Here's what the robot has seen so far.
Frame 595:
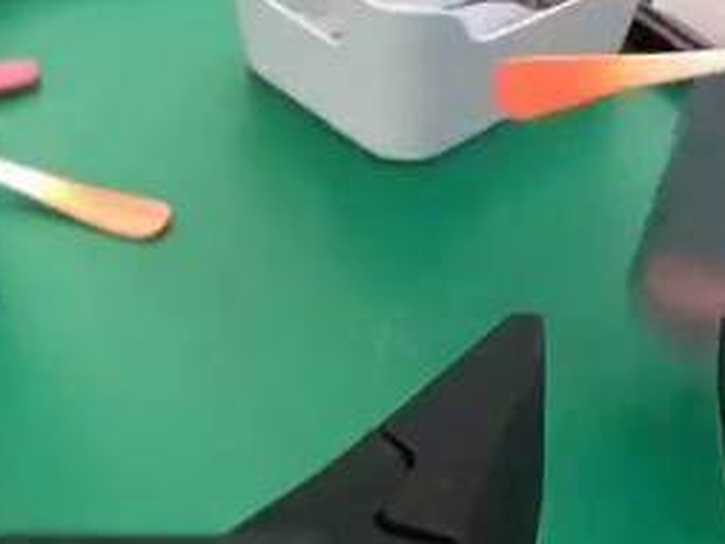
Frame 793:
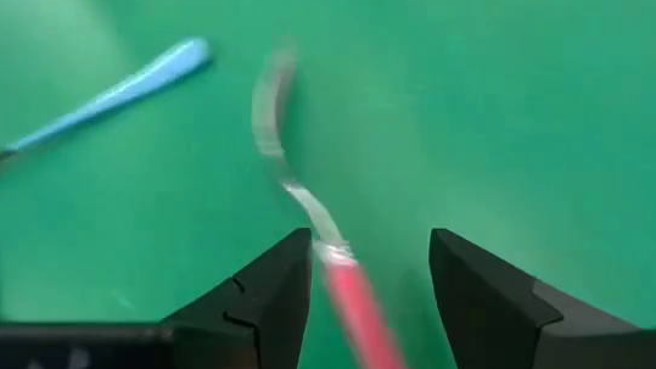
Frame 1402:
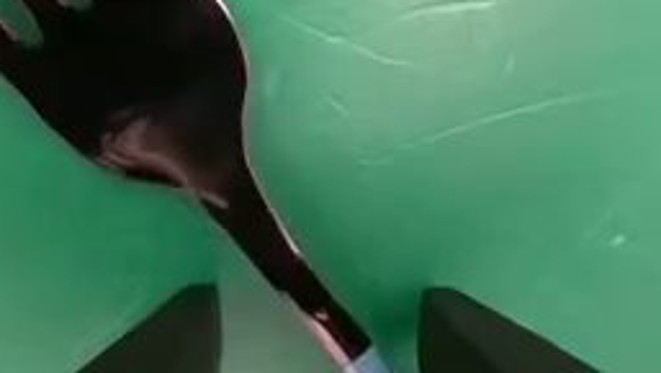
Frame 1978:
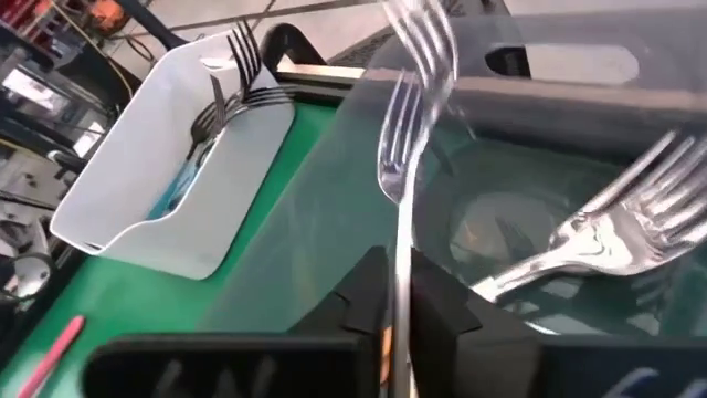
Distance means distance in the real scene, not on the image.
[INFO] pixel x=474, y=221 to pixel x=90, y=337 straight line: 375 mm.
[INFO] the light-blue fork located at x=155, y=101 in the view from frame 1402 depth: 80 mm.
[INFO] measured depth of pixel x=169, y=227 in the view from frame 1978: 247 mm.
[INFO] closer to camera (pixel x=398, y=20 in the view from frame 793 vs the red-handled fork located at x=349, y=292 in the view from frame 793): The red-handled fork located at x=349, y=292 in the view from frame 793.
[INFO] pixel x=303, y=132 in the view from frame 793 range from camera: 159 mm.
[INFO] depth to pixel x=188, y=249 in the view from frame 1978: 265 mm.
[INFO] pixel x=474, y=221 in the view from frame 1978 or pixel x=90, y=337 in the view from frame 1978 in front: Pixel x=474, y=221 in the view from frame 1978.
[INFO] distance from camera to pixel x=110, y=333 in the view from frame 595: 350 mm.
